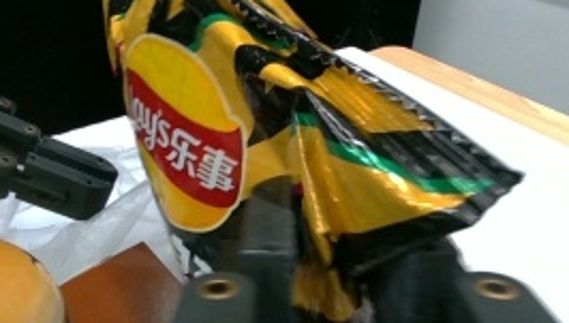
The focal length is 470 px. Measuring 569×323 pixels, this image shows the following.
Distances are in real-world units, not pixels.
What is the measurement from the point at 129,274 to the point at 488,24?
1.43 meters

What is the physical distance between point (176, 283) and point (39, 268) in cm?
8.8

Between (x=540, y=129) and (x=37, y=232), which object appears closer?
(x=37, y=232)

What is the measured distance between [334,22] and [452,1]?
35.8 centimetres

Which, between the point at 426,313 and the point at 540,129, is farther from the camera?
the point at 540,129

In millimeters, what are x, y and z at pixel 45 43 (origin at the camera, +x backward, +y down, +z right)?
(-1066, -265, -539)

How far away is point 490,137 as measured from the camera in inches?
15.53

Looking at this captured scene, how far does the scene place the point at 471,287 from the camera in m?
0.07

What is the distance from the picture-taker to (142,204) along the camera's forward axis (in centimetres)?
33.1

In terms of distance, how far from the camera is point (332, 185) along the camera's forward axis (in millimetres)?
94

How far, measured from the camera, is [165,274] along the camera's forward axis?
0.21 m

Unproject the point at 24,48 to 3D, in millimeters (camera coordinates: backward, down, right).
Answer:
(-1046, -251, -577)

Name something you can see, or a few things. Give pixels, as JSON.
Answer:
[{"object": "chip bag", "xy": [264, 122]}]

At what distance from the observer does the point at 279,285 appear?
0.08 meters

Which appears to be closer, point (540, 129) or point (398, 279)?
point (398, 279)

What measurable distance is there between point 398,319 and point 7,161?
0.615 feet

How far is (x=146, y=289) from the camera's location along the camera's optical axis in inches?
8.02

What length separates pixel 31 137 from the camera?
0.21 m
